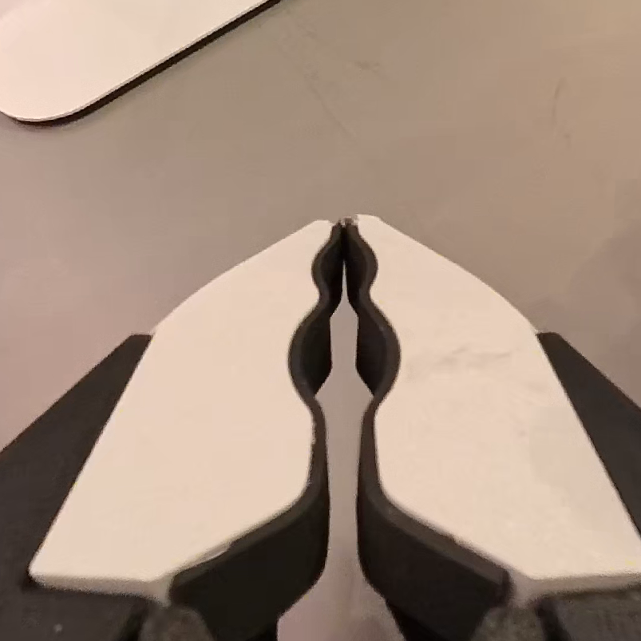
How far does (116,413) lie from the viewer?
8.4 cm

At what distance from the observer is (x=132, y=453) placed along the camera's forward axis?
78 mm

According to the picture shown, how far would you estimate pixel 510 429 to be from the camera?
79 mm

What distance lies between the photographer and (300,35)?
236 millimetres

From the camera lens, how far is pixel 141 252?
20.9 cm

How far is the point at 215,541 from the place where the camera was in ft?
0.225

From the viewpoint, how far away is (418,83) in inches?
8.51

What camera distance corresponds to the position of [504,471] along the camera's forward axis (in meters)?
0.074

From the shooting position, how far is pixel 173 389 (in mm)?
86
